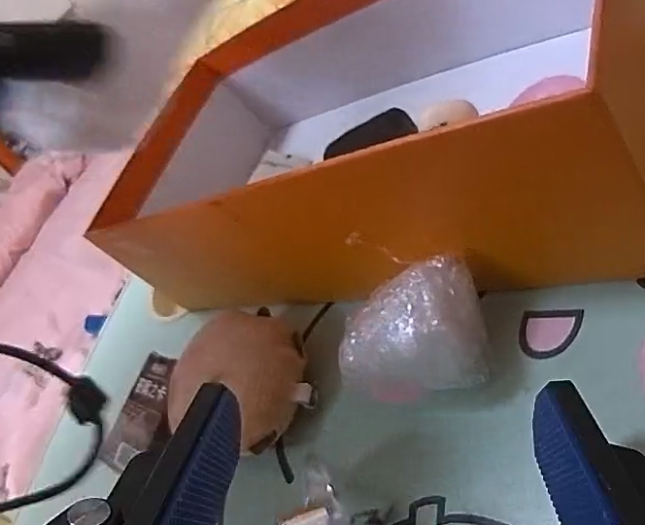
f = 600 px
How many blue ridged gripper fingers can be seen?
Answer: Two.
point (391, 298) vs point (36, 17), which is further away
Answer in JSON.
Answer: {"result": "point (36, 17)"}
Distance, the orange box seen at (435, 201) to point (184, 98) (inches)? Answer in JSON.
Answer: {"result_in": 8.2}
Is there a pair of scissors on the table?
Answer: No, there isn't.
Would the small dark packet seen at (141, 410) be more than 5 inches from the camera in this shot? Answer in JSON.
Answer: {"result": true}
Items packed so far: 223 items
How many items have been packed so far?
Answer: 223 items.
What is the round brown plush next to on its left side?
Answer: It is next to a small dark packet with pale writing on it.
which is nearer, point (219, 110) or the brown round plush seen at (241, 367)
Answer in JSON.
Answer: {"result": "brown round plush seen at (241, 367)"}
